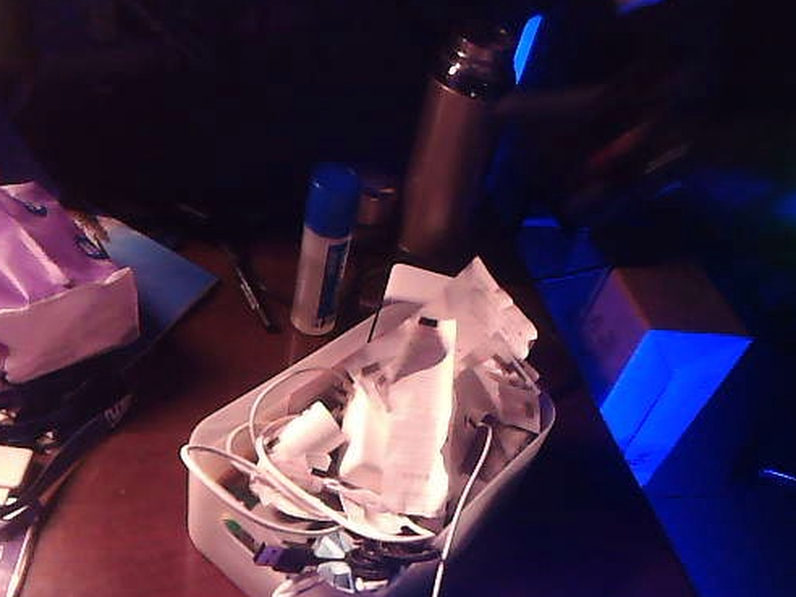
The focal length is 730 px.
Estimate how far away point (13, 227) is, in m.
0.496
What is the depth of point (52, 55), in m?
0.782
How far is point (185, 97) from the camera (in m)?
0.837
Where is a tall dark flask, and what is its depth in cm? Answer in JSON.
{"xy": [448, 148], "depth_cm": 64.1}
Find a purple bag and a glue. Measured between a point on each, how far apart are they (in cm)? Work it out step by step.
Purple bag: at (15, 279), depth ≈ 47.7 cm
Glue: at (319, 248), depth ≈ 55.6 cm
Difference across the image ≈ 19.0 cm
Depth difference = 55.6 − 47.7 = 7.9 cm
Distance = √(difference across the image² + depth difference²) = √(19.0² + 7.9²) = 20.6 cm
